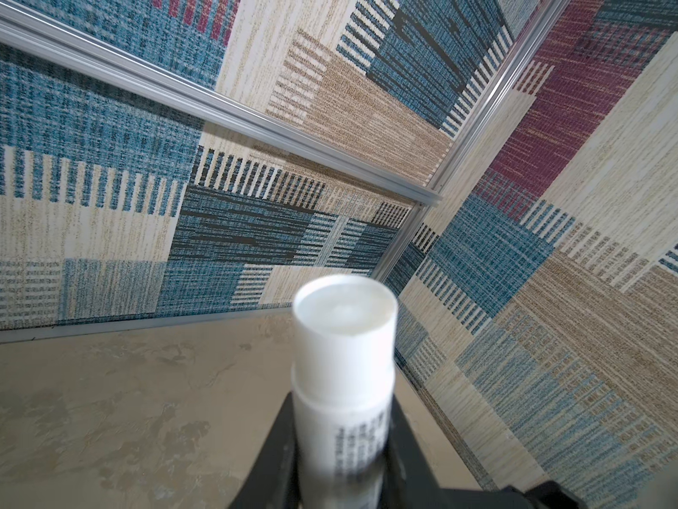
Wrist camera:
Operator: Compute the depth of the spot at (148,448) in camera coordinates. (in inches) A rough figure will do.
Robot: 15 in
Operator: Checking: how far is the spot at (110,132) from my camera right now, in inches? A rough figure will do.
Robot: 14 in
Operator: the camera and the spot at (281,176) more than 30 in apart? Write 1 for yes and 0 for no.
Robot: 0
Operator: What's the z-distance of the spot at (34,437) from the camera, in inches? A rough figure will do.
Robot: 13 in
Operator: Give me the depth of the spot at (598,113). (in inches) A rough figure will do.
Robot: 20 in
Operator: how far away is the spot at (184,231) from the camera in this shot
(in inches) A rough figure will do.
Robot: 19 in
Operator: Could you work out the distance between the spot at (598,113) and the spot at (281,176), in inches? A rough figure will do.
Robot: 24 in
